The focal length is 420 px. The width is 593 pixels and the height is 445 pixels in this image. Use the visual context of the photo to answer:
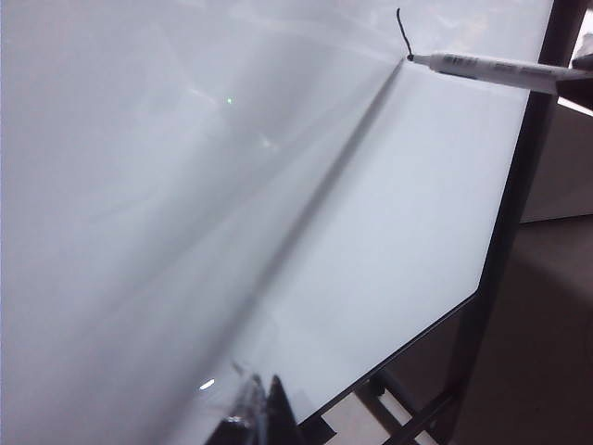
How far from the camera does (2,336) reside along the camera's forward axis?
0.238m

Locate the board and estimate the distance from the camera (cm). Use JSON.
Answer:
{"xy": [186, 185], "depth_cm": 26.0}

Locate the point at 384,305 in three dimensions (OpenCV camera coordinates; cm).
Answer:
(9.6, 9.8, 50.3)

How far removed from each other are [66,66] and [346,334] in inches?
15.14

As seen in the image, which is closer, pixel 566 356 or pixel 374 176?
pixel 374 176

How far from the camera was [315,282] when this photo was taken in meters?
0.395

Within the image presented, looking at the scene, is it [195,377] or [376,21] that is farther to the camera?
[195,377]

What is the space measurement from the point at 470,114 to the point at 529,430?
1087 millimetres

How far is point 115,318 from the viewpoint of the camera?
27.9cm

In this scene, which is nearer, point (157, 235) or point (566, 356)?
point (157, 235)

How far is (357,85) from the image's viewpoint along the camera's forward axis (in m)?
0.302

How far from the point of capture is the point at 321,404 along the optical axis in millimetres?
536

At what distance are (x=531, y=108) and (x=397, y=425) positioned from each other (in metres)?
1.000

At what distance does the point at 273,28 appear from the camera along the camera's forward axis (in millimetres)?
242

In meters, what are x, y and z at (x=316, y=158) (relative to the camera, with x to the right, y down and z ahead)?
(0.009, -0.049, 0.315)

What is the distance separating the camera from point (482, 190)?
504mm

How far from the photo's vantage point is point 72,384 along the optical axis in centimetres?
28.5

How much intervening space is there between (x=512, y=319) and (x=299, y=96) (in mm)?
1386
